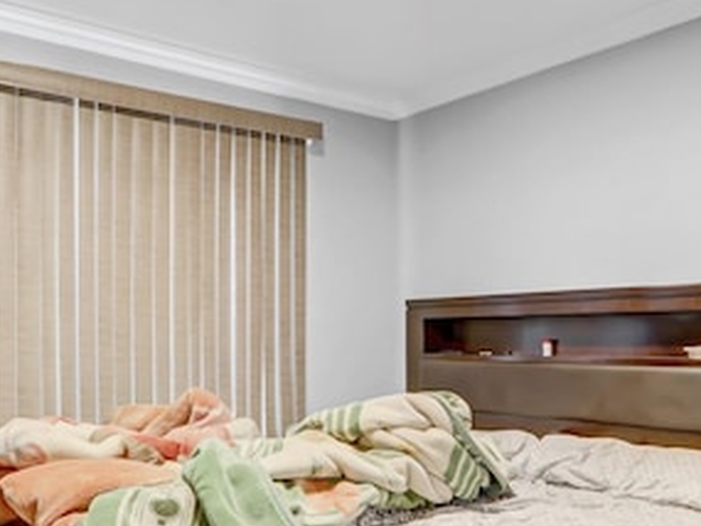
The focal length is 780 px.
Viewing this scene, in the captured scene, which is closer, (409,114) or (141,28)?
(141,28)

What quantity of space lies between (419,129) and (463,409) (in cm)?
223

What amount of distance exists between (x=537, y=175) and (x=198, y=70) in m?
1.67

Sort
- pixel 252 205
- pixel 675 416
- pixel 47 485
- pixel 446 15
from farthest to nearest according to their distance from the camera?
pixel 252 205 → pixel 446 15 → pixel 675 416 → pixel 47 485

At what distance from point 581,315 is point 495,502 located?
1.11 m

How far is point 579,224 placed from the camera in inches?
136

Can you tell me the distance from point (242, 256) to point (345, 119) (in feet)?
3.40

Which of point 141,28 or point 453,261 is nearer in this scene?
point 141,28

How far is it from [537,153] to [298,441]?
6.74 feet

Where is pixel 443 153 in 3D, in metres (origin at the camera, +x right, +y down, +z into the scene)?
(0.52, -0.58, 4.24)

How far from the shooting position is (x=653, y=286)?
303 centimetres

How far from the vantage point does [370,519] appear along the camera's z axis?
7.03 ft

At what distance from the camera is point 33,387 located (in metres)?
3.26

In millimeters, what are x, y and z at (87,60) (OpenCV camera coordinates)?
(-1108, -856, 3567)

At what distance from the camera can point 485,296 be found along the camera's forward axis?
3760mm

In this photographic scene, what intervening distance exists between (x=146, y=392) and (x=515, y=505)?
1.82 m

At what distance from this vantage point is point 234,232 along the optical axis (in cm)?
385

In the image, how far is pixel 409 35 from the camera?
349 centimetres

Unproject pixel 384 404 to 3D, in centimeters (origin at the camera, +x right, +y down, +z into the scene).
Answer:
(12, 46, 247)

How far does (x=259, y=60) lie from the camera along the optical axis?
12.6 feet

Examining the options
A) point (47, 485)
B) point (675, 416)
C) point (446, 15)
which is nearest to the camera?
point (47, 485)

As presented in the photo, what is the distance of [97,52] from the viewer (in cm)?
357

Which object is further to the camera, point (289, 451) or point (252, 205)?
point (252, 205)
